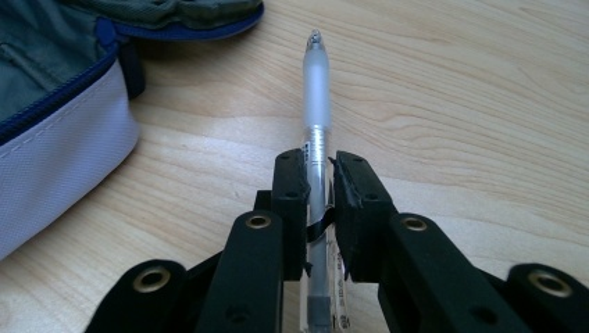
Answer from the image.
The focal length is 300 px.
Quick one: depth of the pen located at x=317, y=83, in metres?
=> 0.124 m.
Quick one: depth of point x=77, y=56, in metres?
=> 0.143 m.
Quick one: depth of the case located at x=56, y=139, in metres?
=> 0.103 m.
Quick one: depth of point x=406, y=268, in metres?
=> 0.061 m.
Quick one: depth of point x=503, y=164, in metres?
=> 0.154 m.
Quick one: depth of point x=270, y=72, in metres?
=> 0.169 m.
